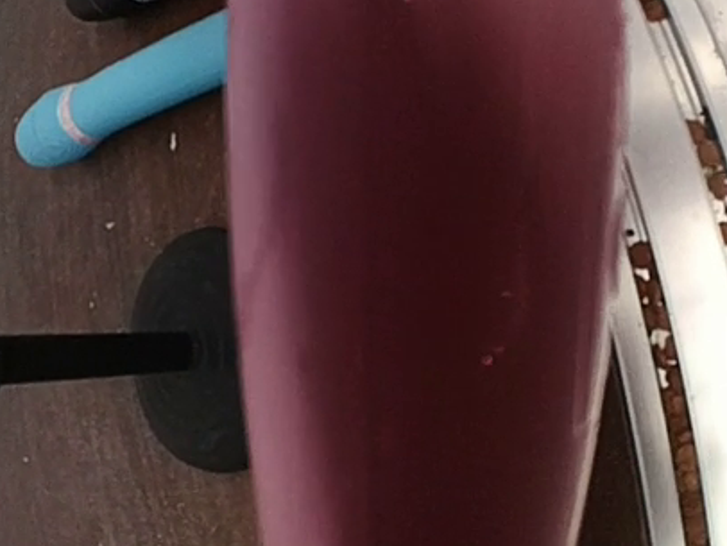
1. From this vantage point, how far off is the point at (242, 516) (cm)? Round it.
26 cm
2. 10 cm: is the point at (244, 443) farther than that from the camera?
Yes
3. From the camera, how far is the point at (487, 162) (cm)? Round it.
4 cm
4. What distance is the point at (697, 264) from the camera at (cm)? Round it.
16 cm
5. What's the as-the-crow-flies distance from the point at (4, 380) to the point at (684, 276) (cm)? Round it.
22 cm
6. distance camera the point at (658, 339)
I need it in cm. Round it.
16 cm
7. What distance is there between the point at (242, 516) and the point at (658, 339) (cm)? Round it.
19 cm
